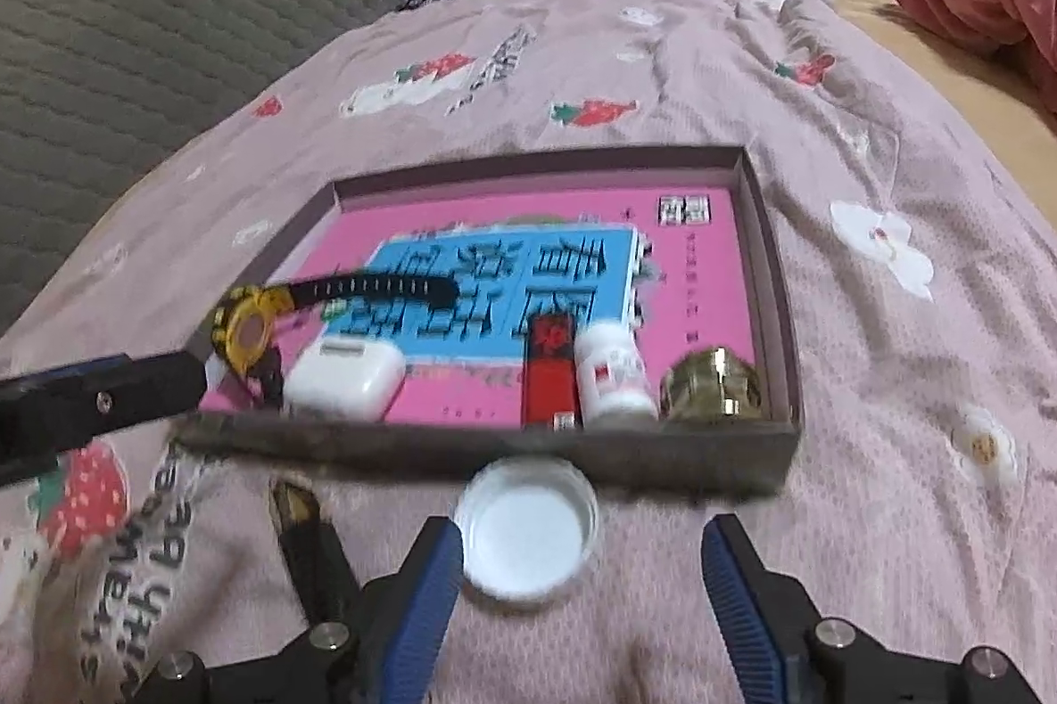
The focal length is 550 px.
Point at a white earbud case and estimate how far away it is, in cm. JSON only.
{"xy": [347, 380], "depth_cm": 22.3}
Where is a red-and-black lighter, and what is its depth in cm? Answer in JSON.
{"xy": [549, 366], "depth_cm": 22.6}
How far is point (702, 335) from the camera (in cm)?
24.3
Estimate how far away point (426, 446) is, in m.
0.195
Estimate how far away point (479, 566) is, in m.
0.174
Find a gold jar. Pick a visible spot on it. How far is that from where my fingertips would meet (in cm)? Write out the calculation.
Where the fingertips would meet: at (591, 537), depth ≈ 12.9 cm
Gold jar: at (713, 384), depth ≈ 17.9 cm
Forward = object depth - fingertip depth = 17.9 - 12.9 = 5.0 cm
Right of the fingertips ≈ 4.1 cm
Down from the fingertips ≈ -3.7 cm
Total distance = sqrt(forward^2 + right^2 + down^2) = sqrt(5.0^2 + 4.1^2 + (-3.7)^2) = 7.4 cm
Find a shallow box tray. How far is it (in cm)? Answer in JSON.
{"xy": [780, 299], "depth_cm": 21.9}
